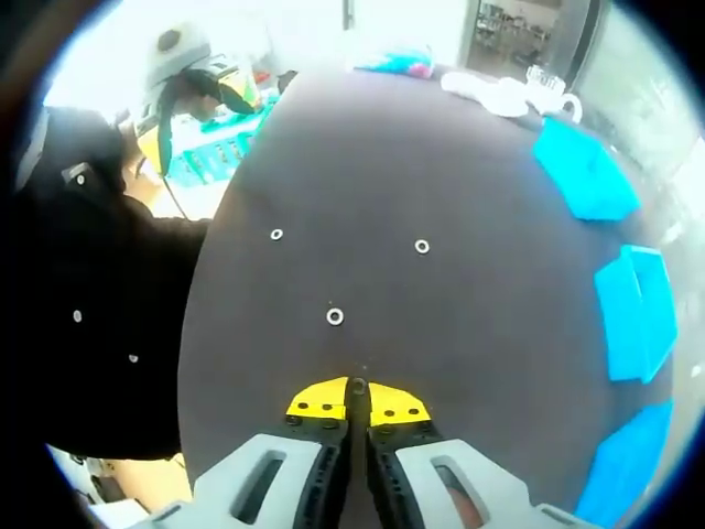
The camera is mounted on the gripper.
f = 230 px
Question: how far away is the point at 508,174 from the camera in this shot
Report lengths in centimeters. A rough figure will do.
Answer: About 19 cm from the camera.

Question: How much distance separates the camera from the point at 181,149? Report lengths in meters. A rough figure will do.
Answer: Its depth is about 0.92 m.

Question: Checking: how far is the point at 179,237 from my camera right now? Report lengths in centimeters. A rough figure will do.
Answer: The camera is 28 cm from the point at 179,237.

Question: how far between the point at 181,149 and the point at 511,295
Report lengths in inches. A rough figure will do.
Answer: I'd say 63 in.

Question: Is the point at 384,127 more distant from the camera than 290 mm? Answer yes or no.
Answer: no

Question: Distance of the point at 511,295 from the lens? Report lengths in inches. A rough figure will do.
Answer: Roughly 6 in from the viewpoint.

